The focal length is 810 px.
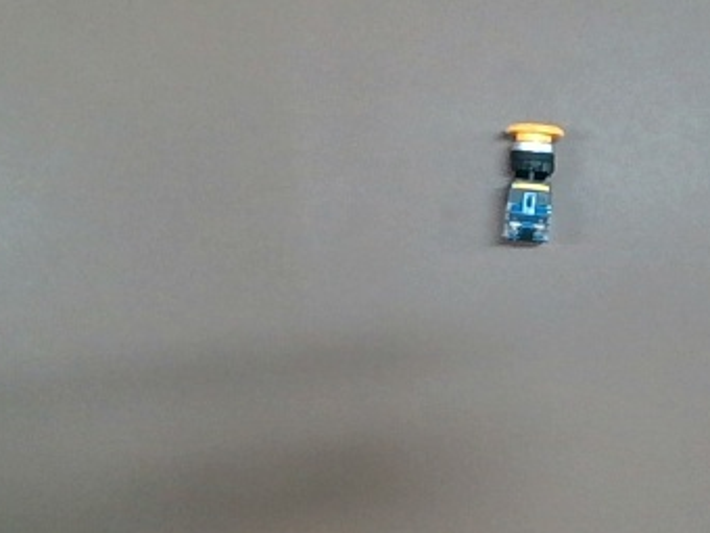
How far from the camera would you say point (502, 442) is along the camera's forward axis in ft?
1.855

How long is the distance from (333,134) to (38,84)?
21.0 centimetres

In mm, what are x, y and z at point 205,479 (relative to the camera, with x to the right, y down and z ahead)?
(-108, 156, 596)

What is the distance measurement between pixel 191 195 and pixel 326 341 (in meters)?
0.140

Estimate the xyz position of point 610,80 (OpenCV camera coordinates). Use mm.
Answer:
(175, -127, 545)

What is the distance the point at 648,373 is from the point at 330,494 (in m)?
0.244

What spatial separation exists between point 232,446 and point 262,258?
138mm

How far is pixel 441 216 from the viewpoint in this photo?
22.24 inches

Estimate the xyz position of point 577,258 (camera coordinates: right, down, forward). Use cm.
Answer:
(15.5, -0.6, 55.3)

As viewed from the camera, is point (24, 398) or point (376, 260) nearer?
point (376, 260)

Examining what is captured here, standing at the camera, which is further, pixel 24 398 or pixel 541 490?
pixel 24 398

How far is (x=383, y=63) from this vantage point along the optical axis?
566 millimetres

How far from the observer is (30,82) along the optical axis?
0.602 metres

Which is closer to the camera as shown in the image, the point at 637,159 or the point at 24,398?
the point at 637,159

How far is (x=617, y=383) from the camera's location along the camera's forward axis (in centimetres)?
55.2

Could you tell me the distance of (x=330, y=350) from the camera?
580 millimetres

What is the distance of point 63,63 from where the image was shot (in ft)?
1.962

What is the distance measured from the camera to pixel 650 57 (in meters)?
0.541

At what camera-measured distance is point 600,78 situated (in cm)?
54.6

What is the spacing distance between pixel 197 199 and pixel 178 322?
89mm

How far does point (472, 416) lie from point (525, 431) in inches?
1.53
